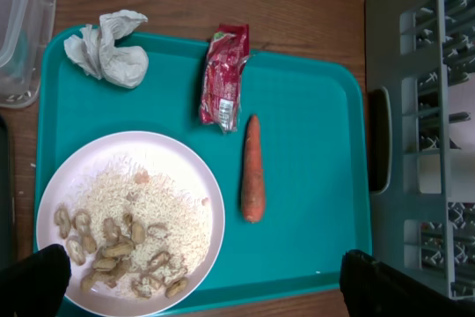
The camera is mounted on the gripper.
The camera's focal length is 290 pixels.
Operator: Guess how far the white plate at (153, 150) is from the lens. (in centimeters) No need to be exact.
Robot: 31 cm.
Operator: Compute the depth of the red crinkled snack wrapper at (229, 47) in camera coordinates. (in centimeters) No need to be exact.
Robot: 34 cm.
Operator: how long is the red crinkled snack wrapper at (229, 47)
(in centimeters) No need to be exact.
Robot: 12 cm.
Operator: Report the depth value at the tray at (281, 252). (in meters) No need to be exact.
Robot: 0.36 m.
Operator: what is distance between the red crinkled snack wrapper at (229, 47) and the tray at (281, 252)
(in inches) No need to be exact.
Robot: 10 in.
